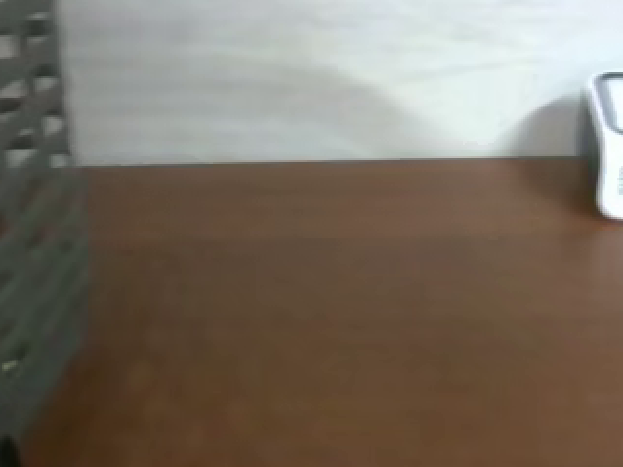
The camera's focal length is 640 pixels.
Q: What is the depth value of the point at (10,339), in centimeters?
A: 29.6 centimeters.
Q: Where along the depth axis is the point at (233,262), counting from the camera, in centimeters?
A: 48.1 centimeters.
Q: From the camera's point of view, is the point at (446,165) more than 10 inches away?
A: Yep.
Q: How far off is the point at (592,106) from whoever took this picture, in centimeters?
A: 52.3 centimeters.
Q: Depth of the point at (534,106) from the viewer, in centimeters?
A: 60.2 centimeters.
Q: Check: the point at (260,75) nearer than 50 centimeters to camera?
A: Nope.
